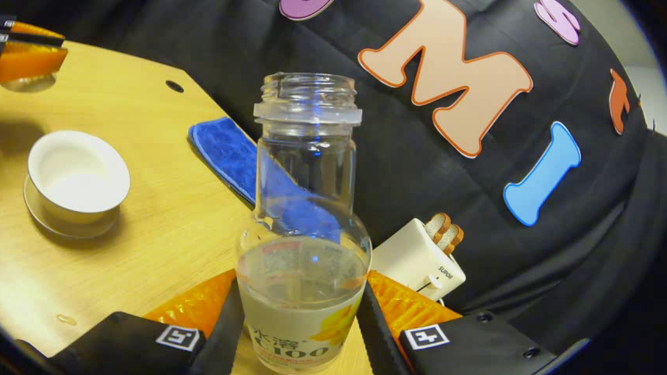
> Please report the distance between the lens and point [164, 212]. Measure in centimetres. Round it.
25 centimetres, roughly.
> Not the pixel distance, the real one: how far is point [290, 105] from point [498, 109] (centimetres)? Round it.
Close to 51 centimetres.
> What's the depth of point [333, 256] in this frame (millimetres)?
97 millimetres, roughly.
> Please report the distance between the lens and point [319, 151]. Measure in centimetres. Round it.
Approximately 9 centimetres.
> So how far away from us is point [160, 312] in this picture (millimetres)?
The depth is 79 millimetres.
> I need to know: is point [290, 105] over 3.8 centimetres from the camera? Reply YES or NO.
YES
